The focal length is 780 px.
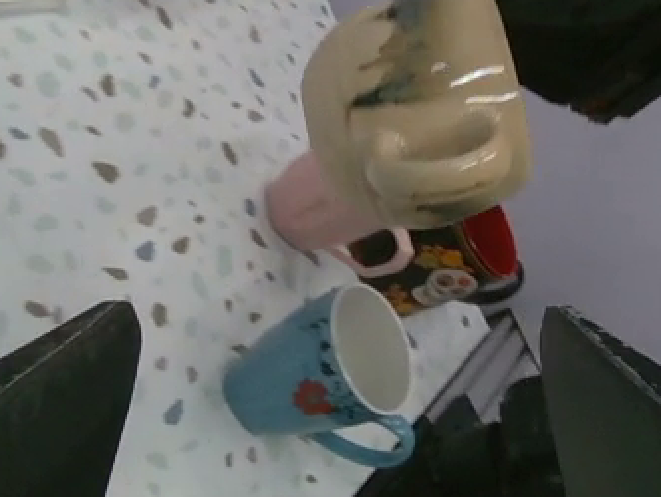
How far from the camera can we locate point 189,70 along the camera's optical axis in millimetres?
608

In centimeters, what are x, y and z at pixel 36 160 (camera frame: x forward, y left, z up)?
(46.2, 17.2, 5.2)

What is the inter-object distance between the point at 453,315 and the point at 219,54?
0.360 meters

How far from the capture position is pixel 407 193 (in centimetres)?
29.4

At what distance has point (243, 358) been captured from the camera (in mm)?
509

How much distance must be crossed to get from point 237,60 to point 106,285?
10.88 inches

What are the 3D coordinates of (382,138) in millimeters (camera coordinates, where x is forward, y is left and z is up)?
(294, -20, 42)

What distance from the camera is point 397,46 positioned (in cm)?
30.1

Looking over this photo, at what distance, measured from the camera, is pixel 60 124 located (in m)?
0.485

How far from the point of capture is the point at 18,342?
16.23 inches

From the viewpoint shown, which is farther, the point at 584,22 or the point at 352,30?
the point at 352,30

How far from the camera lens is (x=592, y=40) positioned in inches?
11.79

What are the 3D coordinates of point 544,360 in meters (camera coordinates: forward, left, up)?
(0.144, -0.040, -0.021)

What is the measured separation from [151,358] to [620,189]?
0.554 m

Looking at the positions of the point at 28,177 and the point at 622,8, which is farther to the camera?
the point at 28,177

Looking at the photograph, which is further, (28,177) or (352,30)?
(28,177)

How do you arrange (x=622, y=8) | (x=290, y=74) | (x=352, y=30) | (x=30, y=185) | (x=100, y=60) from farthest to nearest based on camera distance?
(x=290, y=74), (x=100, y=60), (x=30, y=185), (x=352, y=30), (x=622, y=8)

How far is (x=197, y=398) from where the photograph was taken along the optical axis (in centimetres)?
49.3

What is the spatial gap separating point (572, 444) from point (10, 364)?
8.5cm

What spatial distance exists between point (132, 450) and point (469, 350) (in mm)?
448

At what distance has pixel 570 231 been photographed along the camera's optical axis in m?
0.853

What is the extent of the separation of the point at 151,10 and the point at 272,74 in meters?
0.140

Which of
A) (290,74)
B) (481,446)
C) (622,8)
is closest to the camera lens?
(622,8)
